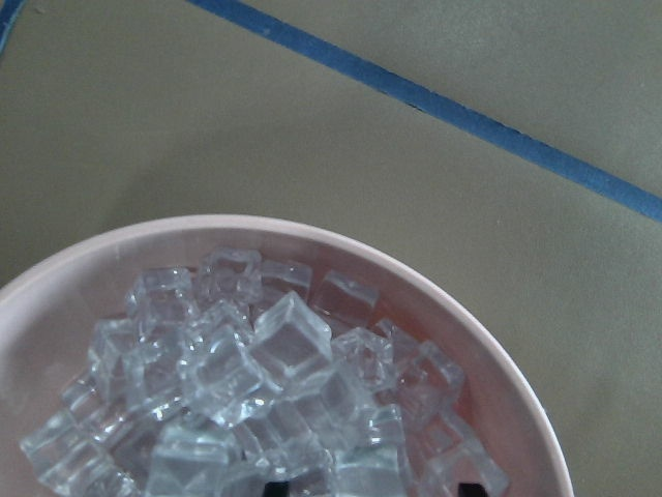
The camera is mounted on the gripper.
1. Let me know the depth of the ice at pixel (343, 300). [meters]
approximately 0.19 meters
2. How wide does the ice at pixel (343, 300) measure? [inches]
approximately 1 inch
